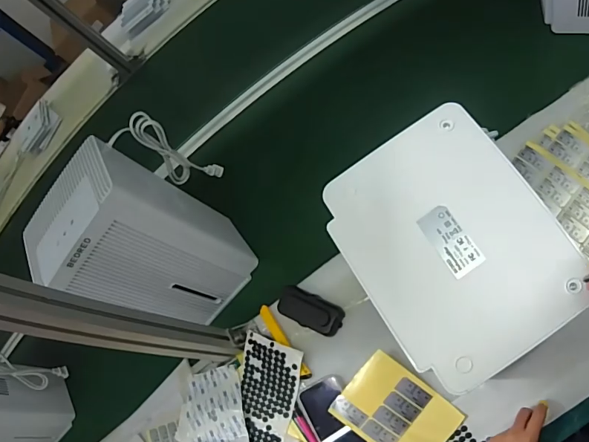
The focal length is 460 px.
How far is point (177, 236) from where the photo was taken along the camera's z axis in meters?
0.703

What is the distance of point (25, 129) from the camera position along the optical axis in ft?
4.503

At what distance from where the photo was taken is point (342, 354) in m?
0.670

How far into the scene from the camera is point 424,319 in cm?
30.2

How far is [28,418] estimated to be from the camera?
825mm

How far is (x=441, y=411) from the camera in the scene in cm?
57.8

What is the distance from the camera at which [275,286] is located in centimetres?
74.5

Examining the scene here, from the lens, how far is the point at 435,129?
34.4cm

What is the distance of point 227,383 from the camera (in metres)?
0.739
